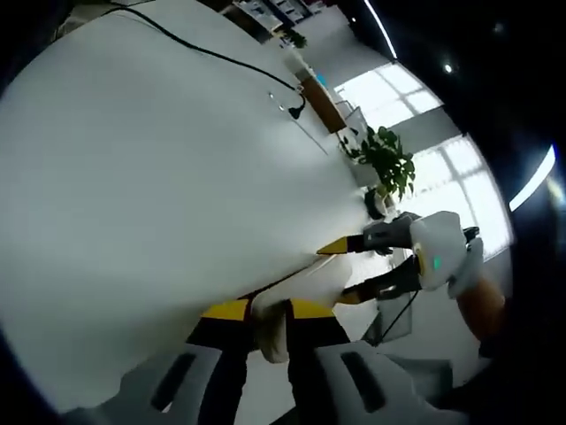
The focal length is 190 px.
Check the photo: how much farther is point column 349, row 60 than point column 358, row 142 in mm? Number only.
2783

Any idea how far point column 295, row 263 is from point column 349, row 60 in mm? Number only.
5877

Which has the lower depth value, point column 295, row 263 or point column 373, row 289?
point column 373, row 289

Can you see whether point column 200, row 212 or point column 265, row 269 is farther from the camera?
point column 265, row 269

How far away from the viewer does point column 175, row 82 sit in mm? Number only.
174

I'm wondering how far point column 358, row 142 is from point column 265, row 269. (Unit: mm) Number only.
869

